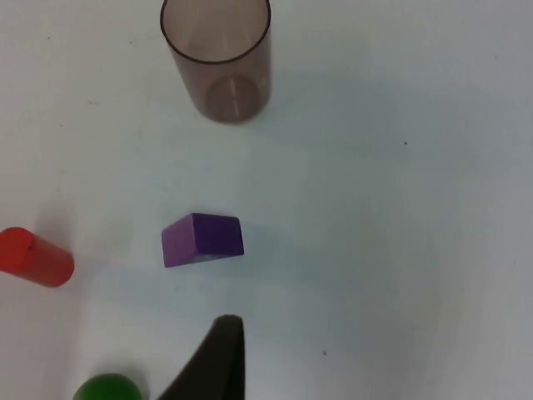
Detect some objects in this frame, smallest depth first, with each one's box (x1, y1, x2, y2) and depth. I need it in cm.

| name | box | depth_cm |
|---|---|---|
| red cylinder | [0, 228, 74, 288] | 31.5 |
| purple block | [162, 213, 244, 268] | 34.1 |
| brown transparent cup | [161, 0, 271, 122] | 38.4 |

